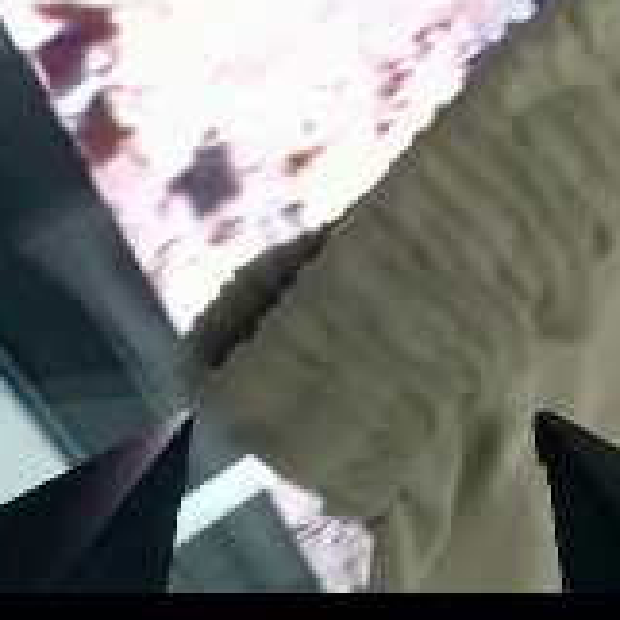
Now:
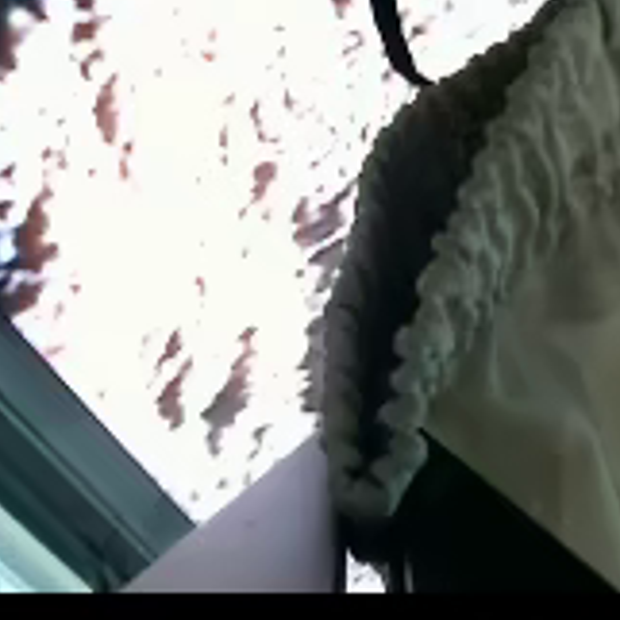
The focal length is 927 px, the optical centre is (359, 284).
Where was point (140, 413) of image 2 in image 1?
[139, 202]
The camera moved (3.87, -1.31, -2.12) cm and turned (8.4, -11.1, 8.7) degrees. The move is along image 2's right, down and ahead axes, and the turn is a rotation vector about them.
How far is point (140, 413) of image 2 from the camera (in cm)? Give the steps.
Same point in image 1: (139, 202)
Lens distortion: small
Without the rotation = (139, 202) rotated by (-8.4, 11.1, -8.7) degrees = (323, 358)
Disparity in x = 323 - 140 = 183 px
Pixels from centre = 323 - 359 = -36 px
Depth = (focal length * move right - pixels from centre * move ahead) / disparity = (927 * 3.87 - (-36) * (-2.12)) / 183 = (3587.49 - 76.32) / 183 = 3511.17 / 183 = 19.2 cm
